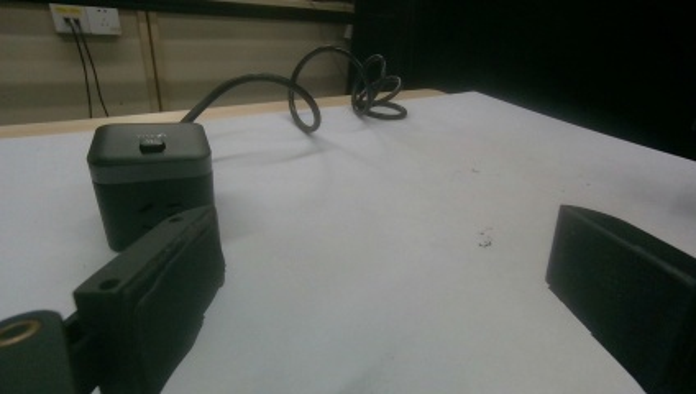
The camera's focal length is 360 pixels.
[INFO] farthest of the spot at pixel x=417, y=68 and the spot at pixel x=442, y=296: the spot at pixel x=417, y=68
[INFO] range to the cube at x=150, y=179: 190 millimetres
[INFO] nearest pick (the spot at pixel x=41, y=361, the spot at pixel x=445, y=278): the spot at pixel x=41, y=361
